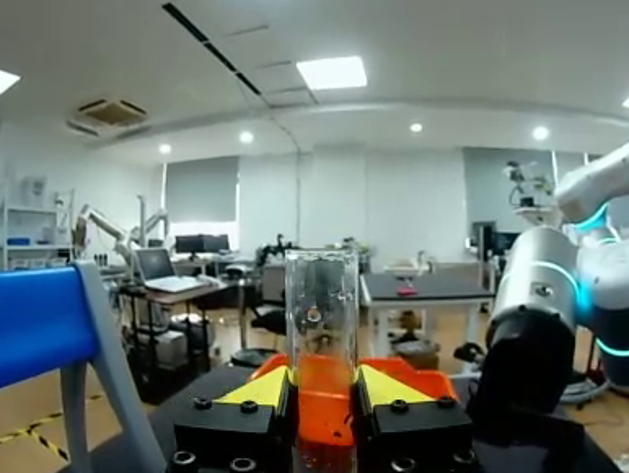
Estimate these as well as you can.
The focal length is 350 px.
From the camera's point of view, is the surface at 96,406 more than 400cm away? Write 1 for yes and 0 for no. 0
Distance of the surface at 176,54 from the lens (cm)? Depth: 251.2cm.
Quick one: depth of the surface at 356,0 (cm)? About 193.7cm.
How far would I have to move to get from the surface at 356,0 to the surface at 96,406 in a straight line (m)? About 3.143m, straight-line.
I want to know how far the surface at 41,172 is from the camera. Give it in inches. About 141.0in.
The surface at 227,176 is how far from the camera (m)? Roughly 5.627m.
